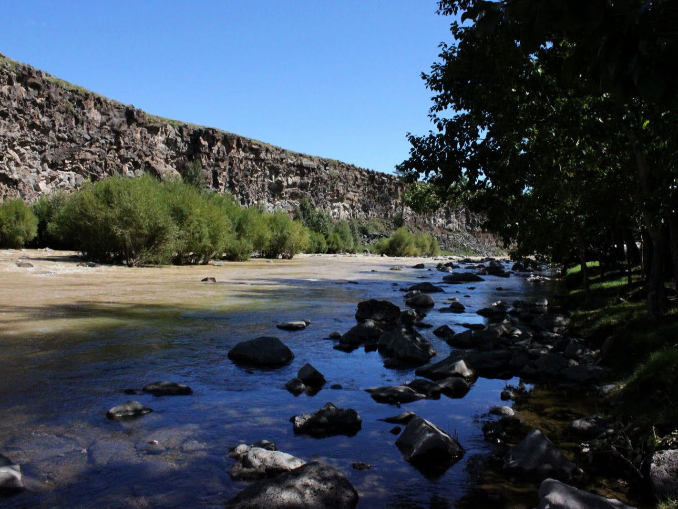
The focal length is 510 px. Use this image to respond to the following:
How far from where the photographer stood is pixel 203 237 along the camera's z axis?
4247cm

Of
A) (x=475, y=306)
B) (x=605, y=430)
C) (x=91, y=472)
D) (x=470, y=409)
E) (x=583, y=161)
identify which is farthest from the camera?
(x=475, y=306)

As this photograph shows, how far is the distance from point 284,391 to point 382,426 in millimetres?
2038

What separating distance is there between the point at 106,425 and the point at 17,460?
1.12 meters

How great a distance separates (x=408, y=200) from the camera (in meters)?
22.3

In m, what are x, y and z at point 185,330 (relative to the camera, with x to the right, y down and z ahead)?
(-3.85, 1.91, 12.79)

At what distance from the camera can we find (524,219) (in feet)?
54.0

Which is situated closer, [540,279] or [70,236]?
[540,279]

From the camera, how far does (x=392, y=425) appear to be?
6570 mm

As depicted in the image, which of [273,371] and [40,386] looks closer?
[40,386]

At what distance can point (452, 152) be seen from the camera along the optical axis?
11.4 m

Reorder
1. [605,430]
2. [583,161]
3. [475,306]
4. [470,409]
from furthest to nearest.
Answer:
[475,306] → [583,161] → [470,409] → [605,430]

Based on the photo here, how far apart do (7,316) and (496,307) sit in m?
15.8

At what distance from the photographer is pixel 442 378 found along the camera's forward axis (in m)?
8.92

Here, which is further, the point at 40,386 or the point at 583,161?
the point at 583,161

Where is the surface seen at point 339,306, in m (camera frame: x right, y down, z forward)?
(0.01, 1.93, 18.92)

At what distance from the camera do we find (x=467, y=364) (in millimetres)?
9328

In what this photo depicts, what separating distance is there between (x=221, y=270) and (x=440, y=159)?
28947mm

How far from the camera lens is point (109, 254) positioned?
3781 centimetres

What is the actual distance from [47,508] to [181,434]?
1852 millimetres

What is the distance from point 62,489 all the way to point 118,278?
24646 mm

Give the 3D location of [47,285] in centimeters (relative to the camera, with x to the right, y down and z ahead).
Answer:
(-1249, 133, 2186)

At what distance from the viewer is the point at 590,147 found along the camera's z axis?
9.57m
